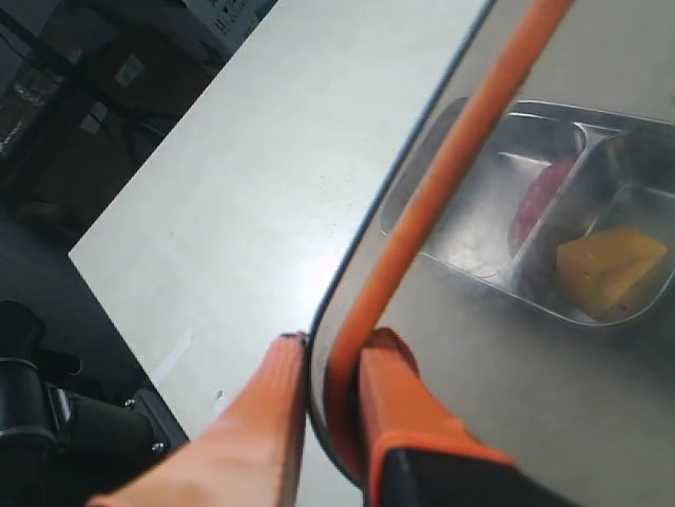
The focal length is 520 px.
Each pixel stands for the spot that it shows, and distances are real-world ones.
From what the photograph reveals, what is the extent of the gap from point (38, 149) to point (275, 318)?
1527mm

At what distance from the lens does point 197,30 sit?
5.363 ft

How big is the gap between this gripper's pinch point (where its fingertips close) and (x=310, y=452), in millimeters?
339

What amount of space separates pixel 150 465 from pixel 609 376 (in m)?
0.397

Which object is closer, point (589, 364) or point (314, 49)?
point (589, 364)

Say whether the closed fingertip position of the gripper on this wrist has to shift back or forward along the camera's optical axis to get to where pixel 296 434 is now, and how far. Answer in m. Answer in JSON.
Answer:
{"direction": "back", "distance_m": 0.025}

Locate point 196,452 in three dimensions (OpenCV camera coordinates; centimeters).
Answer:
(-1.9, 3.0, 7.1)

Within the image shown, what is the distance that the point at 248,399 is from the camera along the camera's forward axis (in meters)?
0.086

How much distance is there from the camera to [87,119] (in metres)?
1.702

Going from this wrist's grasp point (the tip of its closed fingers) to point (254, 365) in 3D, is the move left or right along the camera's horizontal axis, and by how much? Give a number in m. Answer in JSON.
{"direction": "left", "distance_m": 0.078}

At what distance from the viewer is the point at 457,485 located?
0.063 meters

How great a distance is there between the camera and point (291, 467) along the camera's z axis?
0.087 metres

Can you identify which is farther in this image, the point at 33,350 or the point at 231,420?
the point at 33,350

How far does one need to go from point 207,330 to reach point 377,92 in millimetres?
343

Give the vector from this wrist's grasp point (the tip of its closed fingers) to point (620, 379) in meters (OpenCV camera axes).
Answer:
(0.183, 0.063, 0.217)

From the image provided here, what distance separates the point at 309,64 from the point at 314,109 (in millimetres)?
104

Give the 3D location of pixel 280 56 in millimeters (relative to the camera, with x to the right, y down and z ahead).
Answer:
(-88, -275, 819)

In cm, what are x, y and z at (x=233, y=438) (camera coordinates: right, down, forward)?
(-1.5, 3.0, 7.5)

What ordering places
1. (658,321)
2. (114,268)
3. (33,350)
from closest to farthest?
1. (658,321)
2. (114,268)
3. (33,350)

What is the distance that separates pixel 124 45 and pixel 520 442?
6.225ft

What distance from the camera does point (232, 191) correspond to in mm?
689

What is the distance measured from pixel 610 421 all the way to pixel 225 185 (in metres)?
0.529

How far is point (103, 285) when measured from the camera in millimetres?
740

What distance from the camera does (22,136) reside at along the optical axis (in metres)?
1.689

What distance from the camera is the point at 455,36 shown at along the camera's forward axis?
0.610 m

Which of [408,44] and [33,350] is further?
[33,350]

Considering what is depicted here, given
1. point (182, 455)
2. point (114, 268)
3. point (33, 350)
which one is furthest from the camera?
point (33, 350)
